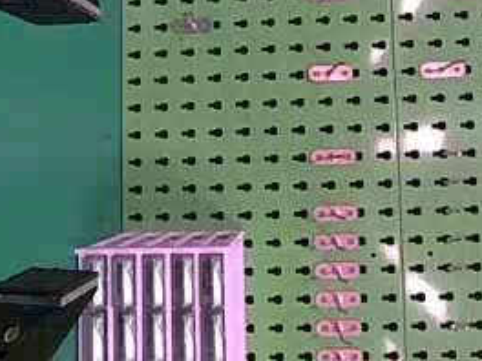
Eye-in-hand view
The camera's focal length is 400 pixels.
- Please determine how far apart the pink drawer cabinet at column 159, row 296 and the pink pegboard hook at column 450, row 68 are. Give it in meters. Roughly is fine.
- 0.60 m
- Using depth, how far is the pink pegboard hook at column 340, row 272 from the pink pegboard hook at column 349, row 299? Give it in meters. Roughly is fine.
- 0.05 m
